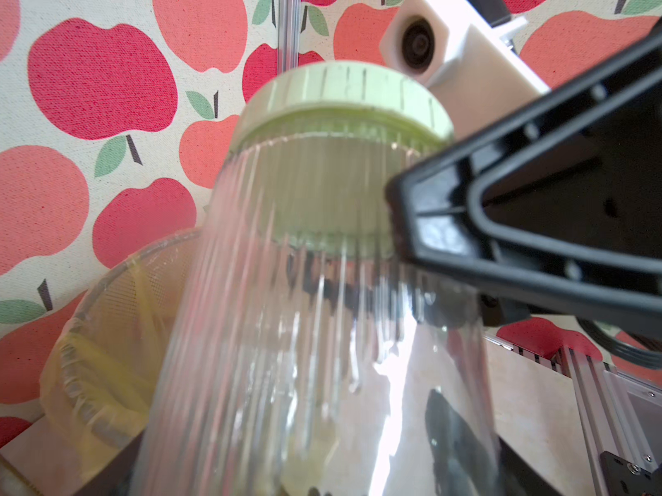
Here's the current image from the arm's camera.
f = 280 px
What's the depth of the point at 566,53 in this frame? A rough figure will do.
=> 17 inches.
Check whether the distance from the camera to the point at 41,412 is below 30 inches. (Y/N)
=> Y.
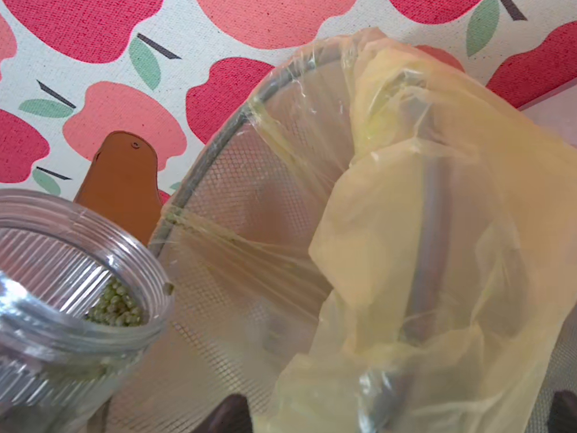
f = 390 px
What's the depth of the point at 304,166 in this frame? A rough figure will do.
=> 11 inches.
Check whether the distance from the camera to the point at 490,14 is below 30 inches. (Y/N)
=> Y.
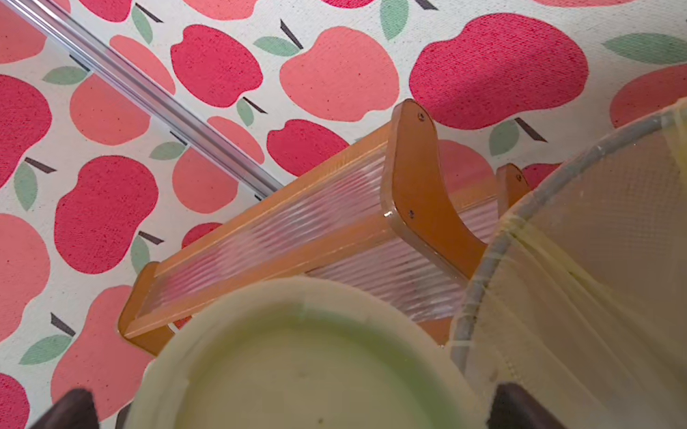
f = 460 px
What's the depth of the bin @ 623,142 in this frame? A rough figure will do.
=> 10 inches.
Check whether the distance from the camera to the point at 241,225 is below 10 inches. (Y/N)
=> N.
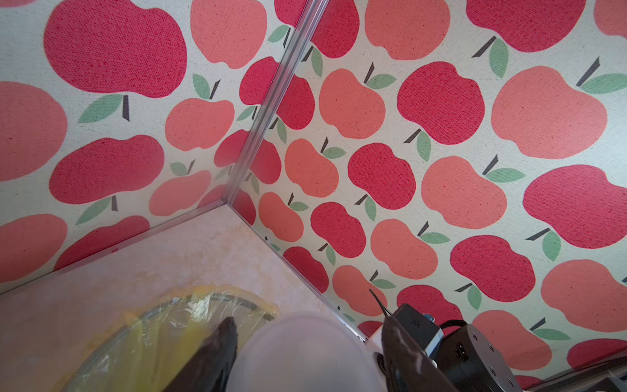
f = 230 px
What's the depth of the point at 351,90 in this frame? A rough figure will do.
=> 24 inches.
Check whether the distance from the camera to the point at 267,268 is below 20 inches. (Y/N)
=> N.
